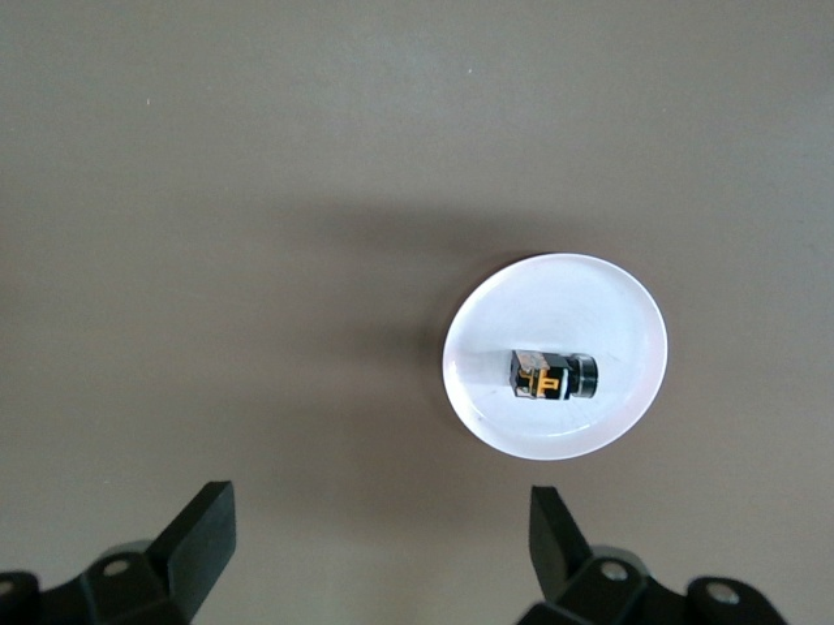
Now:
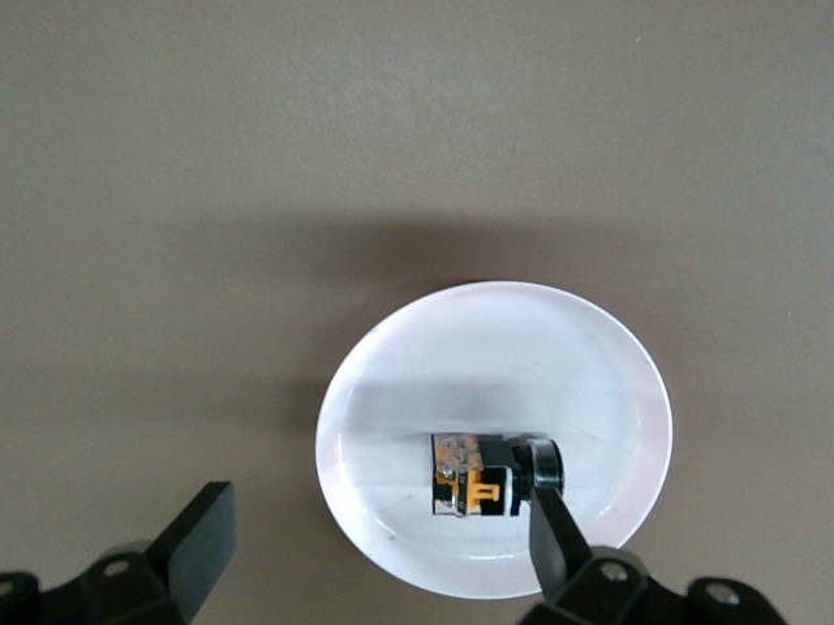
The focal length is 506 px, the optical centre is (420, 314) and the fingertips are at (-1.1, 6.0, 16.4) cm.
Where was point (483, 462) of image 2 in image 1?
[549, 365]
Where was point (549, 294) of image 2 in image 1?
[596, 263]
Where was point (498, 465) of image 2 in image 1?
[559, 365]
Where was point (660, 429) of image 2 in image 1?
[659, 355]
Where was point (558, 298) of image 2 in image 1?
[601, 266]
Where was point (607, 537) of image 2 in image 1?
[620, 424]
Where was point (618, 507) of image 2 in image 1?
[628, 405]
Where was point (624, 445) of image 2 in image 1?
[635, 366]
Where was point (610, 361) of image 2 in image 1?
[631, 310]
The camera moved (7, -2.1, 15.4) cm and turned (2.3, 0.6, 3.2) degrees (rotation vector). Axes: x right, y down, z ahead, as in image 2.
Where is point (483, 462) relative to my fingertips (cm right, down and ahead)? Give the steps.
Same point in image 1: (549, 365)
Lens distortion: small
With the camera's turn undone = (549, 365) rotated by (-2.3, -0.6, -3.2) degrees = (547, 378)
Disparity in y = 378 - 462 = -84 px
Pixels from centre = 378 - 314 = 64 px
Depth = (focal length * move down - pixels from centre * move ahead) / disparity = (506 * (-2.1) - 64 * 15.4) / (-84) = (-1062.6 - 985.6) / (-84) = -2048.2 / (-84) = 24.4 cm
Right of the camera = (x - centre x) * depth / focal length = (483 - 420) * 24.4 / 506 = 3.0 cm
Down from the camera = (y - centre y) * depth / focal length = (462 - 314) * 24.4 / 506 = 7.1 cm
Offset = (right, down, depth) - fingertips = (3.0, 7.1, 24.4) - (-1.1, 6.0, 16.4) = (4.1, 1.1, 8.0) cm
Between the fingers? no
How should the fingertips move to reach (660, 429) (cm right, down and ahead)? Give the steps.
Same point in image 1: (659, 355)
Lens distortion: small
With the camera's turn undone = (659, 355) rotated by (-2.3, -0.6, -3.2) degrees = (656, 362)
Disparity in y = 362 - 429 = -67 px
Pixels from centre = 362 - 314 = 48 px
Depth = (focal length * move down - pixels from centre * move ahead) / disparity = (506 * (-2.1) - 48 * 15.4) / (-67) = (-1062.6 - 739.2) / (-67) = -1801.8 / (-67) = 26.9 cm
Right of the camera = (x - centre x) * depth / focal length = (660 - 420) * 26.9 / 506 = 12.8 cm
Down from the camera = (y - centre y) * depth / focal length = (429 - 314) * 26.9 / 506 = 6.1 cm
Offset = (right, down, depth) - fingertips = (12.8, 6.1, 26.9) - (-1.1, 6.0, 16.4) = (13.9, 0.1, 10.5) cm
Between the fingers? no
